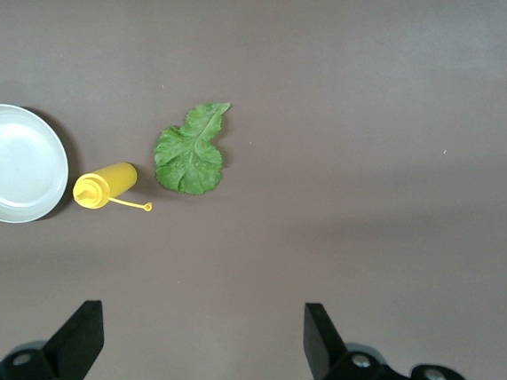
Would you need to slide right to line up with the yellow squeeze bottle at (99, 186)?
No.

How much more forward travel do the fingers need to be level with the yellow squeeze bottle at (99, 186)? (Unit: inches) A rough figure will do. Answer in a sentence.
The forward offset of the yellow squeeze bottle at (99, 186) from the gripper's fingertips along the tool axis is 11 in.

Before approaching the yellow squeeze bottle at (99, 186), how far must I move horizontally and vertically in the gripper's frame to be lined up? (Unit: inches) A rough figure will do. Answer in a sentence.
To line the gripper up with the yellow squeeze bottle at (99, 186) in its own frame, it should move 6 in to the left and 1 in up.

